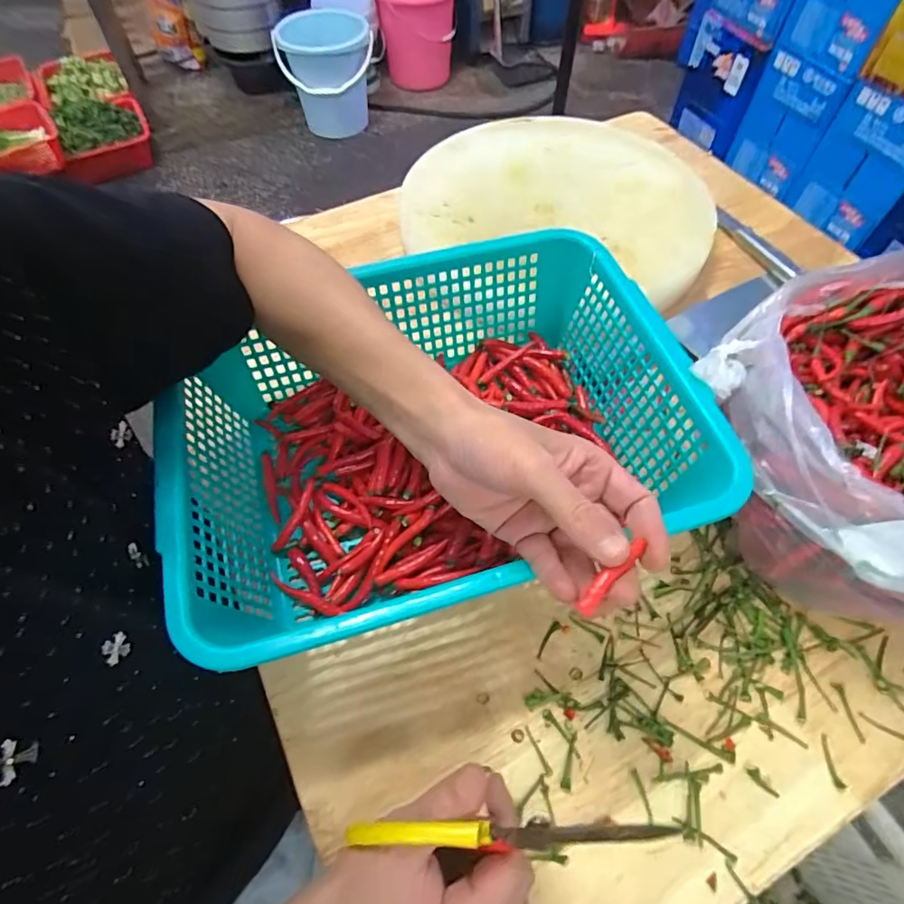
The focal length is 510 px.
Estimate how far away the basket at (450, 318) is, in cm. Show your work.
Opposite edges: (165, 624), (742, 444)
True span: about 49.9 cm
Apparent span = sqrt((742 - 165)^2 + (624 - 444)^2) = 604 px
Depth = focal length * true span / apparent span = 510 * 49.9 / 604 = 42.1 cm
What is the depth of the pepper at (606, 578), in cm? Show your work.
Opposite edges: (641, 538), (579, 614)
True span: about 4.9 cm
Apparent span = sqrt((641 - 579)^2 + (614 - 538)^2) = 98 px
Depth = focal length * true span / apparent span = 510 * 4.9 / 98 = 25.5 cm
